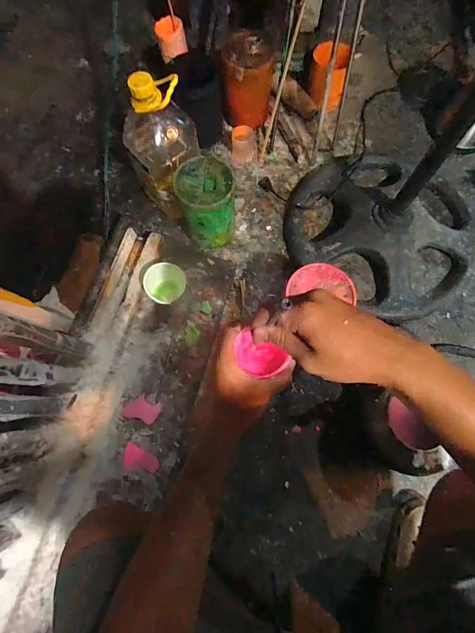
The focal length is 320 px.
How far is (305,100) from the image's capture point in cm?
96.3

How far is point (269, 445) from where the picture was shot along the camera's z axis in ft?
2.386

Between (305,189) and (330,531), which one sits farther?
(305,189)

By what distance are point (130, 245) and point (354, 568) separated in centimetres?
87.2

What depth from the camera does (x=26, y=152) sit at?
41.12 inches

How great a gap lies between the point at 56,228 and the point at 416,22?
1.338 m

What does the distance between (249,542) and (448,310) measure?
70.6 cm

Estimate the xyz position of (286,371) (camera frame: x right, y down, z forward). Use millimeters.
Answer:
(62, 71, 410)

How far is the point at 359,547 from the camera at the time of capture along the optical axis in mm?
656

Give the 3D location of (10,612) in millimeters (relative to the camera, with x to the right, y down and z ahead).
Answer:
(-413, 539, 584)

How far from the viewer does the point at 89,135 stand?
3.354ft

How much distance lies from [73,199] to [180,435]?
79.3 cm

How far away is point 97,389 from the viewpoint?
0.695 m

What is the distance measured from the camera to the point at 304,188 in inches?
35.65

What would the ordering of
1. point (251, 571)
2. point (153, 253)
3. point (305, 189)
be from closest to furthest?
point (251, 571) → point (153, 253) → point (305, 189)

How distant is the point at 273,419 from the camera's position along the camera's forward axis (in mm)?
739

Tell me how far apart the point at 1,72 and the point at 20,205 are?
64.7 cm

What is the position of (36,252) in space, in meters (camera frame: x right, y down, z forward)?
(-0.608, -0.194, 0.973)

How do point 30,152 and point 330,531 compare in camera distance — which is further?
point 30,152

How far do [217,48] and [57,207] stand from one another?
639 millimetres

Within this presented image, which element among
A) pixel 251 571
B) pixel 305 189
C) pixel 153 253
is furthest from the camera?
pixel 305 189

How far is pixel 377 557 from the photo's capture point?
64.4 centimetres

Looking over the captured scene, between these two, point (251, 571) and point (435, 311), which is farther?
point (435, 311)
